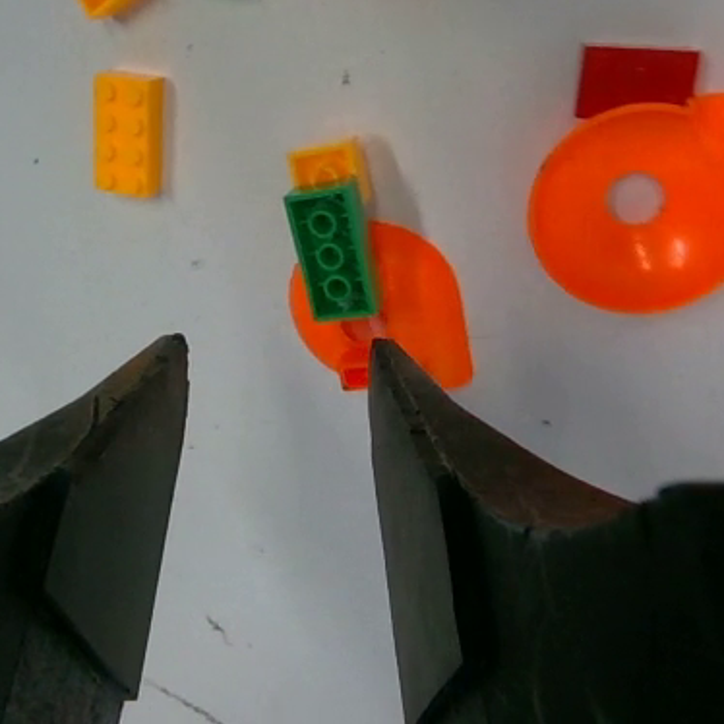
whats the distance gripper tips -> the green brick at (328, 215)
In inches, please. 1.6
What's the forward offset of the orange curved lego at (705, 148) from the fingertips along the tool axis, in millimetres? 40
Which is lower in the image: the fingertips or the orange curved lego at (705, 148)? the fingertips
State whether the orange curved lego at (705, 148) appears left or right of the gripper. right
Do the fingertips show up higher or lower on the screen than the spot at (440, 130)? lower
